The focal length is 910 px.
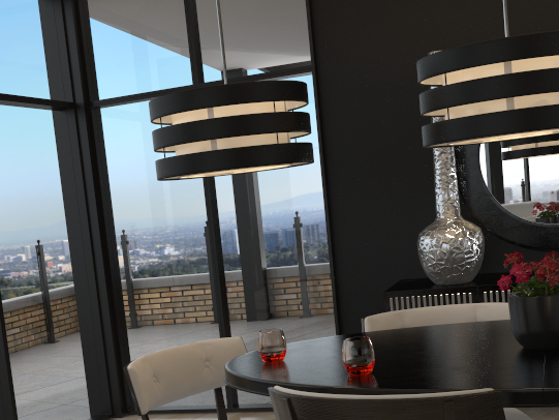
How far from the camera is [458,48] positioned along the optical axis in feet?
8.86

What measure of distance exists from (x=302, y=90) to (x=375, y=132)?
2448 mm

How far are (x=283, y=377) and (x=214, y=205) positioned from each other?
3026 millimetres

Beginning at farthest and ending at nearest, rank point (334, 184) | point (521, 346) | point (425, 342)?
point (334, 184) → point (425, 342) → point (521, 346)

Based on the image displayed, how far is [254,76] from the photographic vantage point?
18.3ft

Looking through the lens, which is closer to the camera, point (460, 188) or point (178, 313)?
point (460, 188)

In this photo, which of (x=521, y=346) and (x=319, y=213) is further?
(x=319, y=213)

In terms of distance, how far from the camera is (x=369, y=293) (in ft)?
18.0

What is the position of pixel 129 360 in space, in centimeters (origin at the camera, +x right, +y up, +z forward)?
(-99, -99, 592)

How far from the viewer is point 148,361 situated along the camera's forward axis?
10.5 feet

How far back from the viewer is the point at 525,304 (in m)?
2.82

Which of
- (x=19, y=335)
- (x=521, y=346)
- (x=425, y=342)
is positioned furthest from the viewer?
(x=19, y=335)

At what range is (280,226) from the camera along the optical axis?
18.4ft

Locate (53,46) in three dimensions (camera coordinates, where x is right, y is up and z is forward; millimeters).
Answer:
(-1413, 1019, 5746)

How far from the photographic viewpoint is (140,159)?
5.84 m

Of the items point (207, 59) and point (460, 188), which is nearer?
point (460, 188)

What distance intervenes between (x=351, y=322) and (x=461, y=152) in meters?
1.16

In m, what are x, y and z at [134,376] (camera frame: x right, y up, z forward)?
(-0.49, -0.56, 3.03)

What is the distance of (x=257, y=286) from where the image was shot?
567cm

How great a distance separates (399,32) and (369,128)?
0.55 m

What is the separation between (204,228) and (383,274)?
1156 millimetres

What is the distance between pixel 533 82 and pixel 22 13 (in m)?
3.67

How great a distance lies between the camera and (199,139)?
2897mm
